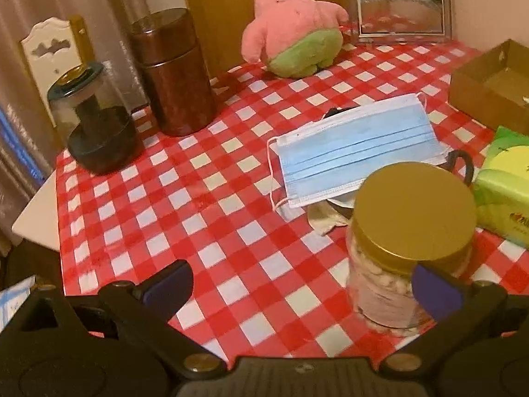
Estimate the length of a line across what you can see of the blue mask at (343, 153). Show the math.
Physical span ≈ 17.2 cm
Opposite edges: (282, 175), (430, 124)
Span in pixels = √((430 - 282)² + (175 - 124)²) = 157 px
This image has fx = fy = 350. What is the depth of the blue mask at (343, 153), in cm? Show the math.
Distance from the camera = focal length · physical span / span in pixels = 350 · 17.2 / 157 = 38.3 cm
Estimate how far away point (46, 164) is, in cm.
126.1
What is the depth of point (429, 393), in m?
0.050
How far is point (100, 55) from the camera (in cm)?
116.7
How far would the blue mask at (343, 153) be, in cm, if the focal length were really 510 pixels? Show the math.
Distance from the camera = focal length · physical span / span in pixels = 510 · 17.2 / 157 = 55.9 cm
